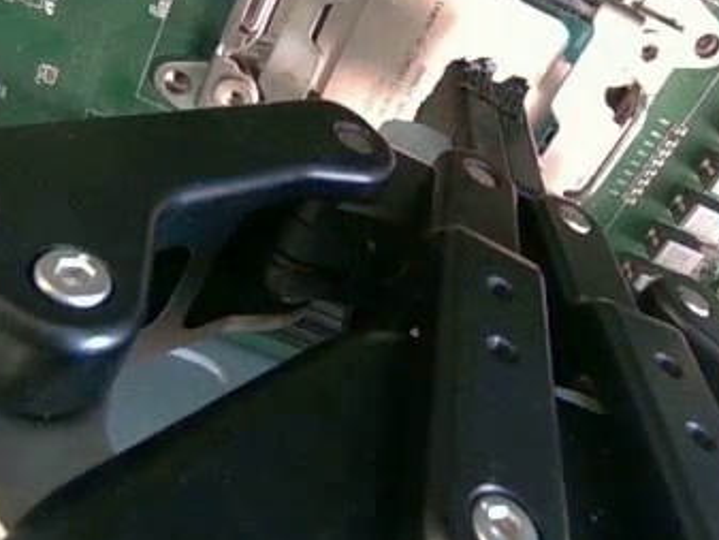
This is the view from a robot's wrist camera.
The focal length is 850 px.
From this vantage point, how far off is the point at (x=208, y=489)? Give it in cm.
6.7 cm.
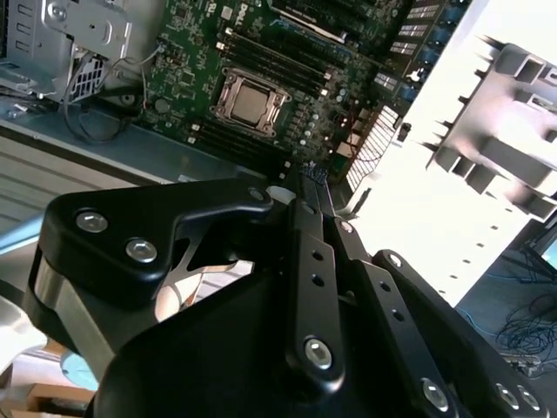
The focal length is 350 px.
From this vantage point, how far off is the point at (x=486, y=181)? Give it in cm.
52.3 cm.
